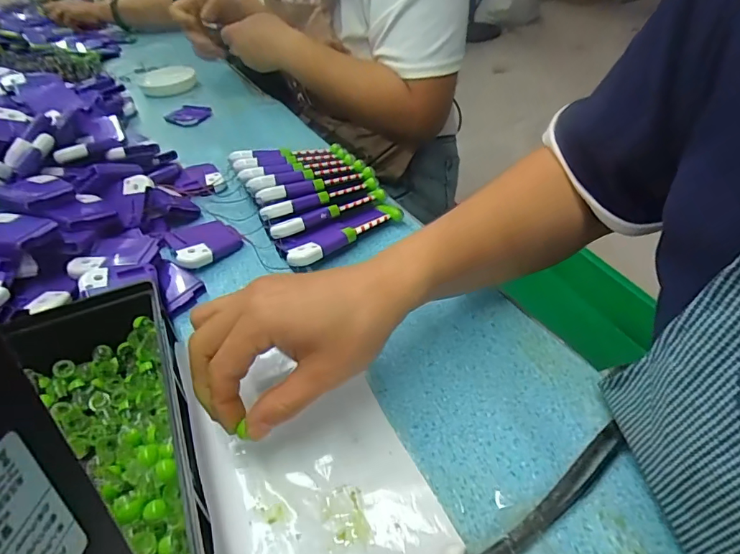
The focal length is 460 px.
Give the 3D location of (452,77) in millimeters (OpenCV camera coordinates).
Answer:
(117, -282, 644)

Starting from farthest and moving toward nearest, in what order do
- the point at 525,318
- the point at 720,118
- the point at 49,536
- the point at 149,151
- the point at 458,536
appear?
1. the point at 149,151
2. the point at 525,318
3. the point at 458,536
4. the point at 720,118
5. the point at 49,536

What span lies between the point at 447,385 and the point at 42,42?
1.322m

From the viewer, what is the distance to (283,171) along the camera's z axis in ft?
1.495

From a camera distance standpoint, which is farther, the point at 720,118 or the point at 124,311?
the point at 124,311

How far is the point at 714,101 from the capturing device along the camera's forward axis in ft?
0.671

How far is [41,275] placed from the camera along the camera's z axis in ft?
1.237

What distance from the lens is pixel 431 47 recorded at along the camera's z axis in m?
0.604

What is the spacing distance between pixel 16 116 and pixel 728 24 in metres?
0.609

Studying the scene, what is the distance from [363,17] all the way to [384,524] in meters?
0.627

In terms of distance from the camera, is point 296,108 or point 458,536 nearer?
point 458,536

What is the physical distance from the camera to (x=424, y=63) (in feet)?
2.000

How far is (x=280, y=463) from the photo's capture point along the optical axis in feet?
0.884

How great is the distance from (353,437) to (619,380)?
156mm

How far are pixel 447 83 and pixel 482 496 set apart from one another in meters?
0.558

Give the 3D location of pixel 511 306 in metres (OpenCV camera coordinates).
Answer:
(0.111, 0.023, 0.359)

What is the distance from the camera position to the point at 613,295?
714mm

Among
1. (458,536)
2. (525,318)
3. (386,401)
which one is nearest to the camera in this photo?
(458,536)

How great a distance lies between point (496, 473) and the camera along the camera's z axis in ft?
0.852

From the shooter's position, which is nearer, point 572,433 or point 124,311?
point 572,433

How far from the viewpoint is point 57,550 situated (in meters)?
0.104

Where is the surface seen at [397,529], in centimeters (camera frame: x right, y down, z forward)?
(1.4, 13.2, 23.9)

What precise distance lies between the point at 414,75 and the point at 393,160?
178 mm
